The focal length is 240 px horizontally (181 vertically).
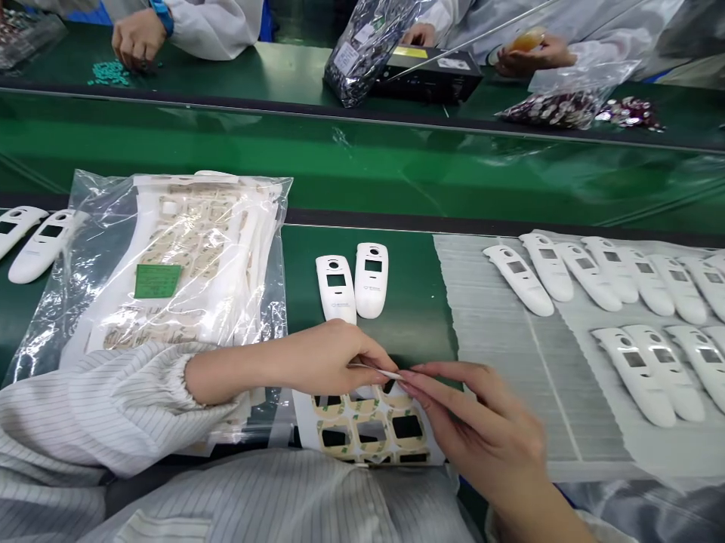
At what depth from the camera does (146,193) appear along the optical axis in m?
0.241

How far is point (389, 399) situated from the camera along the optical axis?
0.747 feet

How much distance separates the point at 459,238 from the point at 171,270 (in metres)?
0.403

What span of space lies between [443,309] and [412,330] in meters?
0.058

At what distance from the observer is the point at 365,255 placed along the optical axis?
32.7 cm

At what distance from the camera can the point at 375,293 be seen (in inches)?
12.00

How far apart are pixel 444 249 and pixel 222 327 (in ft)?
1.073

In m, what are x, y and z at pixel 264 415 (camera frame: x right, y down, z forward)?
(-0.099, 0.194, 0.225)

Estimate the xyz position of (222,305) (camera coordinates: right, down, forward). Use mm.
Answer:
(-157, 52, 240)

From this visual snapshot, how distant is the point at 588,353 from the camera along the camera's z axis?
36.1cm

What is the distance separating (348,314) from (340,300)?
2.4cm

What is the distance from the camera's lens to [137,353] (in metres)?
0.146

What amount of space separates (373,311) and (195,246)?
0.243 meters

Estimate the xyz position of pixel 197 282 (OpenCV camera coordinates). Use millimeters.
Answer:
(-184, 17, 231)

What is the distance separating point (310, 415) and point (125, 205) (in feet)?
1.331

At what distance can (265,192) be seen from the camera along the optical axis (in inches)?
11.95

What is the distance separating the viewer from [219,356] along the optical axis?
162mm

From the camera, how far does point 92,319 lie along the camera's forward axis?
19.0 cm
